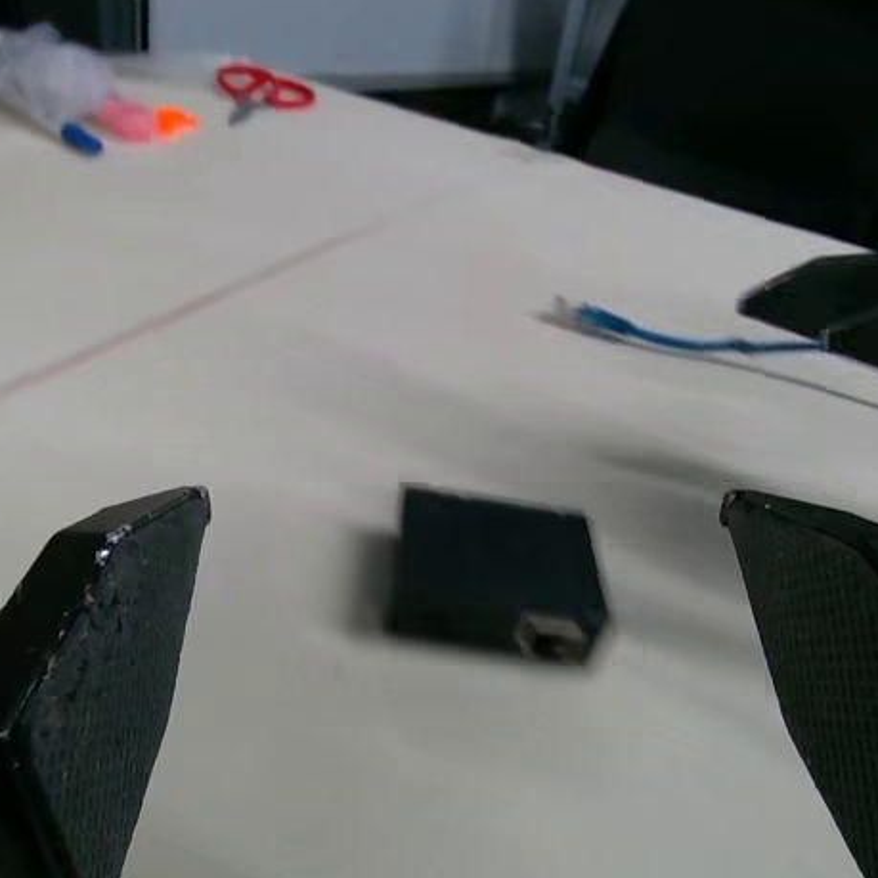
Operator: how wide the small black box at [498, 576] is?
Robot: 49 millimetres
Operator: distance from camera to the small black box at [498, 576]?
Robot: 180 millimetres
